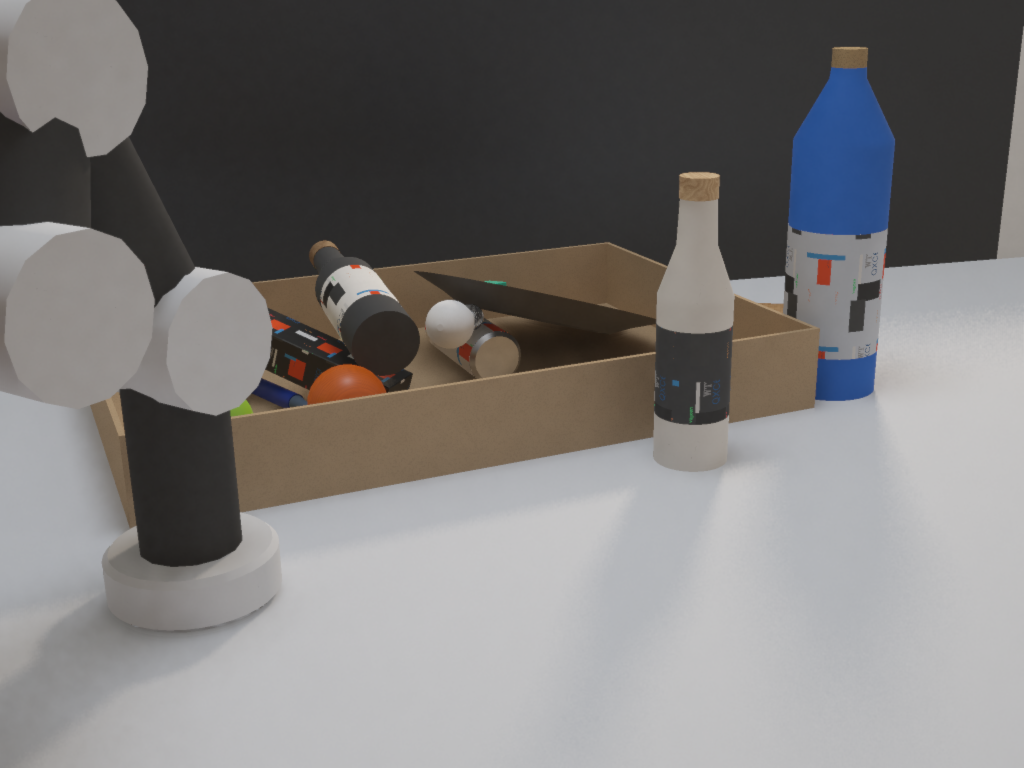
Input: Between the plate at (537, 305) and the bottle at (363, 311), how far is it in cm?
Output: 18.3
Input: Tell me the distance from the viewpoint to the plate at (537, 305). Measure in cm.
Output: 113.7
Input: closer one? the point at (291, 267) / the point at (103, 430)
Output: point at (103, 430)
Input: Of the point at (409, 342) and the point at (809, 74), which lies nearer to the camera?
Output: point at (409, 342)
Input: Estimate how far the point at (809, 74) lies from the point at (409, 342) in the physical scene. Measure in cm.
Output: 91.4
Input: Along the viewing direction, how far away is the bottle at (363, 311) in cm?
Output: 103.1
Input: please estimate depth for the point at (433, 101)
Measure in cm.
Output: 158.3
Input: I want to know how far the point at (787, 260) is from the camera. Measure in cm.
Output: 112.4
